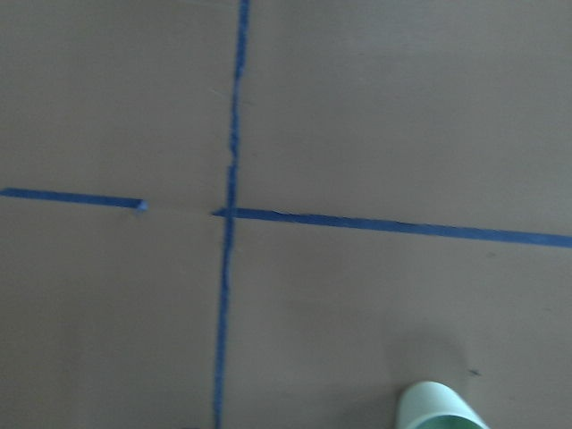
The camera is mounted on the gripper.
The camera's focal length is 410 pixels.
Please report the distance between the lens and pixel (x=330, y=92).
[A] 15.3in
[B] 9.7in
[A]

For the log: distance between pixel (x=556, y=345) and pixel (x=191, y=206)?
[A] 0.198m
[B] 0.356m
[B]

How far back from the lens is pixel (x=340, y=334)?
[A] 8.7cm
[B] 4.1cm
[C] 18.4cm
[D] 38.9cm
[D]

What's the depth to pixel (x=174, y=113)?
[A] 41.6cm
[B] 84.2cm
[A]

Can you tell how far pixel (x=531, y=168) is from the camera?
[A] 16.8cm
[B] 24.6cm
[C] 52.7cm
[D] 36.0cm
[D]

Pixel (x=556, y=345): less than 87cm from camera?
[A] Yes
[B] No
[A]

